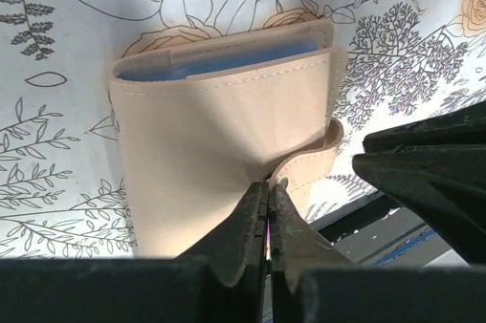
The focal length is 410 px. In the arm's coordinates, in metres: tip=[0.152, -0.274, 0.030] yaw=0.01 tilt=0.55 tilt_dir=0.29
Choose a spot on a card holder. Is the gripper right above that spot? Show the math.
Card holder: at (224, 100)
Where the gripper would land: (239, 155)
Offset right in the image ≈ -0.012 m
Offset up in the image ≈ 0.043 m
Image right, in the arm's axes = (cos(yaw), sin(yaw)) = (cos(0.01), sin(0.01)) = (1.000, 0.010)
Image up, in the arm's axes = (-sin(yaw), cos(yaw)) = (-0.010, 1.000)
Move = offset right × image right + offset up × image up = -0.012 × (1.000, 0.010) + 0.043 × (-0.010, 1.000) = (-0.012, 0.043) m
Target = tip + move = (0.152, -0.274) + (-0.012, 0.043) = (0.140, -0.231) m
Distance to move = √((-0.012)² + 0.043²) = 0.045 m
Lined up (within 0.02 m)? 0.045 ≥ 0.02, so no
